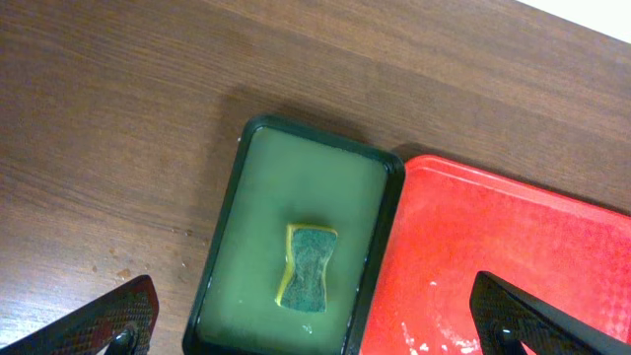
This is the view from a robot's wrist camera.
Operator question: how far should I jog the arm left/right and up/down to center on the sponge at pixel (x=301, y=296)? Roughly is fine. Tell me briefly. That's 1 inch left and 8 inches down.
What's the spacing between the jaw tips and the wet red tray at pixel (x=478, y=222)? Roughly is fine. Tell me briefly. About 15 inches from the wet red tray at pixel (x=478, y=222).
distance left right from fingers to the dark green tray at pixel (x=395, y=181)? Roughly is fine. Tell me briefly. I'd say 4 inches right.
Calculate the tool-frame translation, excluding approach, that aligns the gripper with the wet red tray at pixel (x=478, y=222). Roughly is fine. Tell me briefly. Move 8 inches right and 7 inches down.
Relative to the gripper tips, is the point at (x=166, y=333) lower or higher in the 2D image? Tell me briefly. In the 2D image, the point at (x=166, y=333) appears lower than the gripper tips.
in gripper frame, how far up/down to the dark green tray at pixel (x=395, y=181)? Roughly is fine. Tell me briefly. Go 4 inches down.
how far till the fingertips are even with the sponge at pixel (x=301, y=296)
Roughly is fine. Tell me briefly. The sponge at pixel (x=301, y=296) is 7 inches ahead.
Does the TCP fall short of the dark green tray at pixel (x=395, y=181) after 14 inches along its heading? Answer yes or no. No
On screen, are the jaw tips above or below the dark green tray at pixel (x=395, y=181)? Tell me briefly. The jaw tips appear below the dark green tray at pixel (x=395, y=181) in the image.
